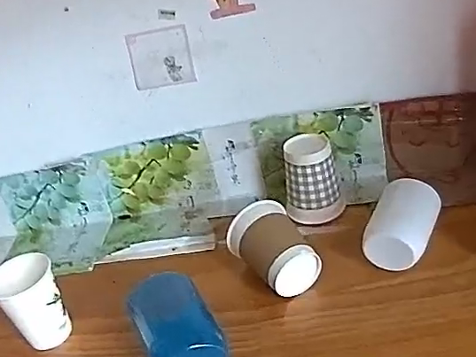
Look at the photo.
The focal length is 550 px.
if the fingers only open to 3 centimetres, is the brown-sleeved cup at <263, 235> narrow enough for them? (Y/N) N
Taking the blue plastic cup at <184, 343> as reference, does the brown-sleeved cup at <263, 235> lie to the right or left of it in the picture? right
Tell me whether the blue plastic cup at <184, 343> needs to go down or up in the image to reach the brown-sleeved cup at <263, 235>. up
